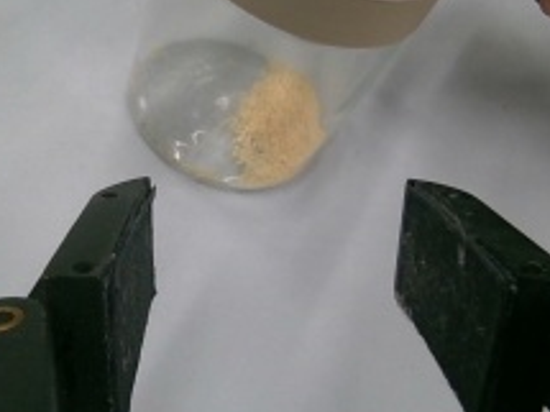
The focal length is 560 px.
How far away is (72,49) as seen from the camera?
0.688ft

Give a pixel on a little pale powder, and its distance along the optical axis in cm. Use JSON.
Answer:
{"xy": [275, 129], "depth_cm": 18.5}

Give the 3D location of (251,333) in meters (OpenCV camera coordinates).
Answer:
(-0.008, 0.042, 0.181)

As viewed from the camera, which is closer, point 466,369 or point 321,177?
point 466,369

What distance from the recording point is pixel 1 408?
2.11 inches

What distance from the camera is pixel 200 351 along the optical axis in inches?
6.76

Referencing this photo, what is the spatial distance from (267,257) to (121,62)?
96mm

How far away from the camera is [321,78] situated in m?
0.170

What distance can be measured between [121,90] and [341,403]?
5.41 inches

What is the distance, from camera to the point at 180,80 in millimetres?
177

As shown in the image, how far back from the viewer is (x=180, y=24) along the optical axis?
16.3 cm

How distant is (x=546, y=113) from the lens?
0.305 m

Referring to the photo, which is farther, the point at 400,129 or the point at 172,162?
the point at 400,129

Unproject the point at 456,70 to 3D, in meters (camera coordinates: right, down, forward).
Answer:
(0.092, -0.069, 0.295)

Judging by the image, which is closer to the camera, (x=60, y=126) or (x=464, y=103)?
(x=60, y=126)

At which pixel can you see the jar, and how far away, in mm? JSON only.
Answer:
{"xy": [282, 49], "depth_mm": 159}

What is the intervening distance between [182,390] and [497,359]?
109mm

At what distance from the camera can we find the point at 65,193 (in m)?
0.180

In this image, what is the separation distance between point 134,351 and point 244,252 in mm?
110
